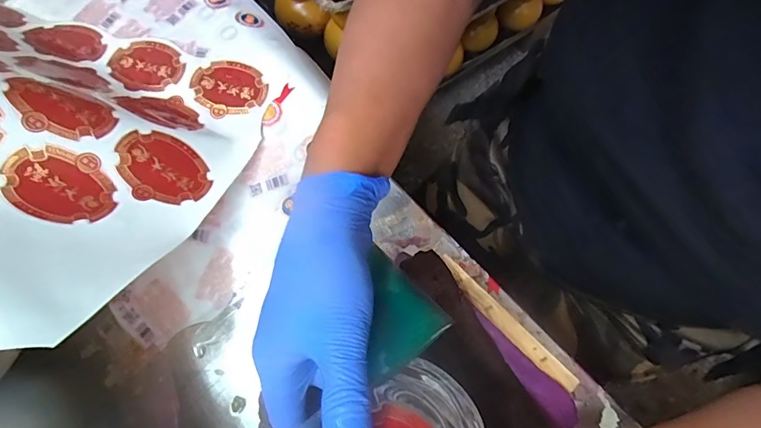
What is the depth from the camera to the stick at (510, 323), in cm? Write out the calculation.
Edge pixels: (441, 259), (576, 388)
True span parallel to the image plane: about 12.6 cm
Apparent span = sqrt((576 - 441)^2 + (388 - 259)^2) = 187 px
Focal length: about 430 px
Distance from the camera = focal length * true span / apparent span = 430 * 12.6 / 187 = 29.0 cm
